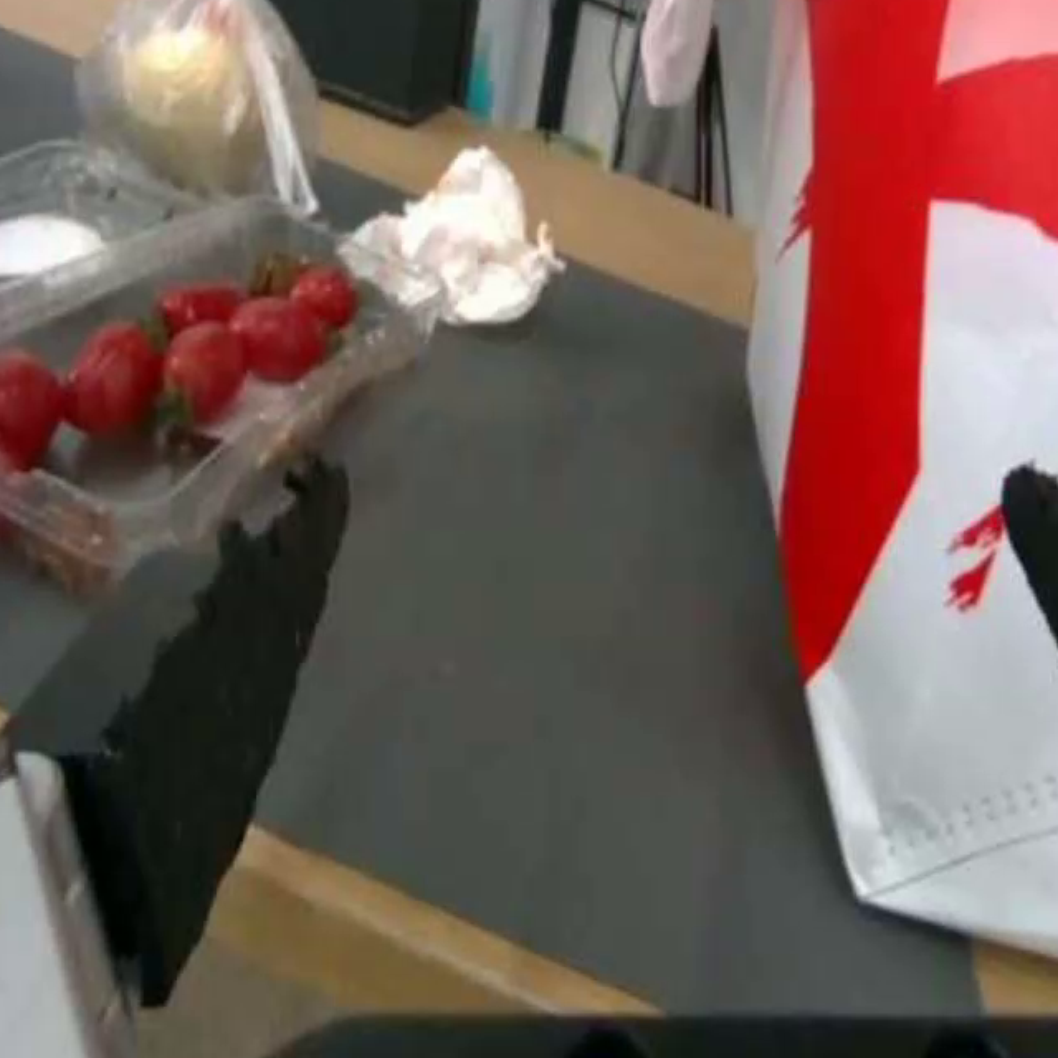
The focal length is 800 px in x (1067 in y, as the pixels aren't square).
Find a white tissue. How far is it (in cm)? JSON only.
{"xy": [462, 232], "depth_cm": 42.8}
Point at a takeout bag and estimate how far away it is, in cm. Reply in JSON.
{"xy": [197, 83], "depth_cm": 40.5}
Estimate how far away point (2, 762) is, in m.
0.069
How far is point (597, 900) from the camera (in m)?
0.209
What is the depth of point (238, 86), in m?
0.413
